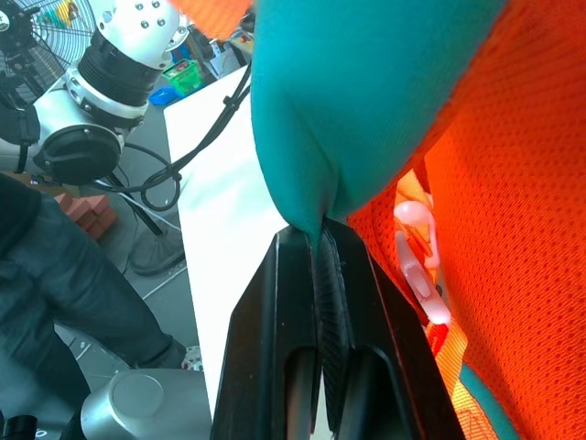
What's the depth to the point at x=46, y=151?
approximately 27.1 centimeters
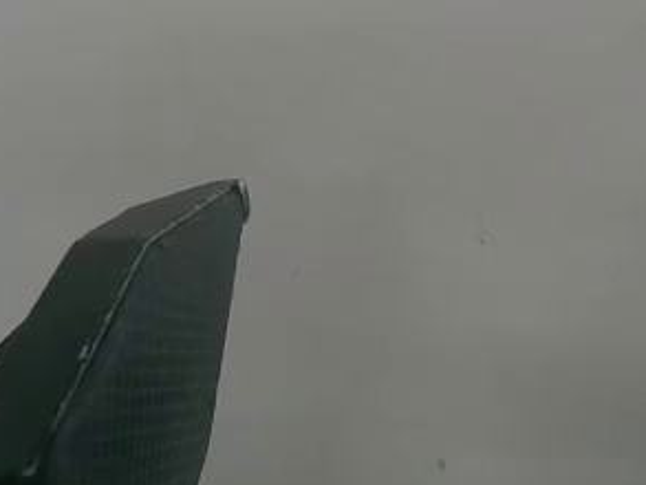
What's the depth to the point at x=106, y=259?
approximately 7.4 centimeters
